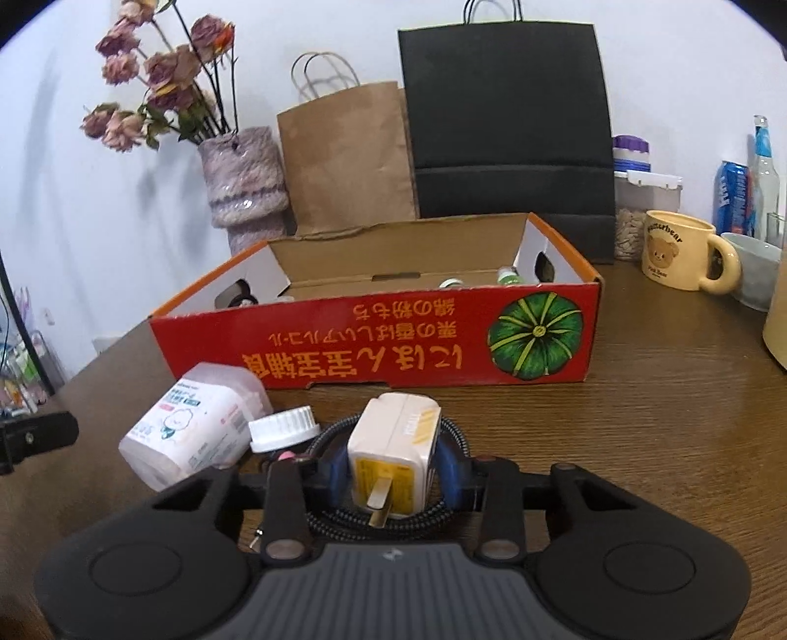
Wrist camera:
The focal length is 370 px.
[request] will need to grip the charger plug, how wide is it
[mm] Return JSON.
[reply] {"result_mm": 30}
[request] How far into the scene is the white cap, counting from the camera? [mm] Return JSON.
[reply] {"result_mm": 186}
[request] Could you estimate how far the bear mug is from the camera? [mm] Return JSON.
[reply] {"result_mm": 309}
